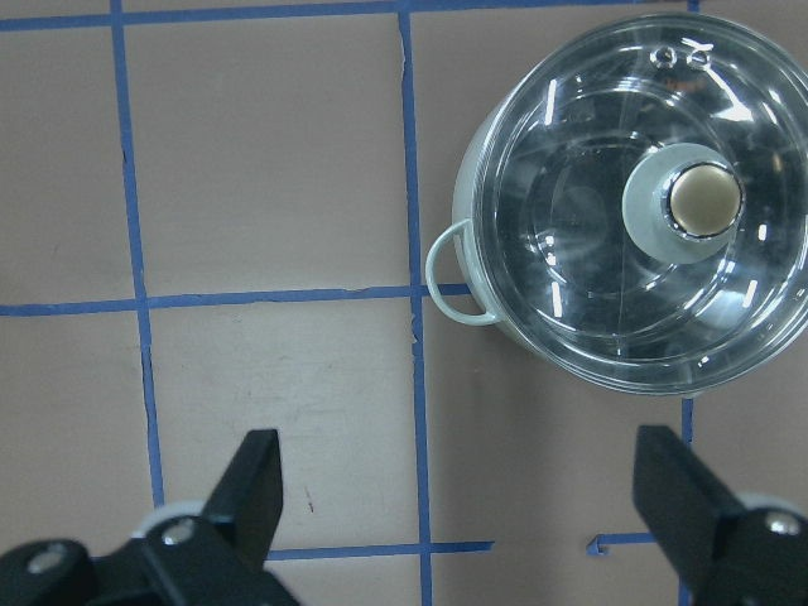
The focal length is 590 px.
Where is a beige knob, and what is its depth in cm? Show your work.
Location: (705, 195)
Edge pixels: (669, 200), (741, 200)
Apparent size = 741 - 669 = 72 px
Actual size ≈ 3.7 cm
Distance from the camera = focal length * actual size / apparent size = 590 * 3.7 / 72 = 30.3 cm
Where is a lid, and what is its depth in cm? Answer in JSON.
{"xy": [640, 208], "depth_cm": 33.7}
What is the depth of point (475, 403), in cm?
52.1
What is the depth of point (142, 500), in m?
0.527
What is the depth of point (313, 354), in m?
0.515
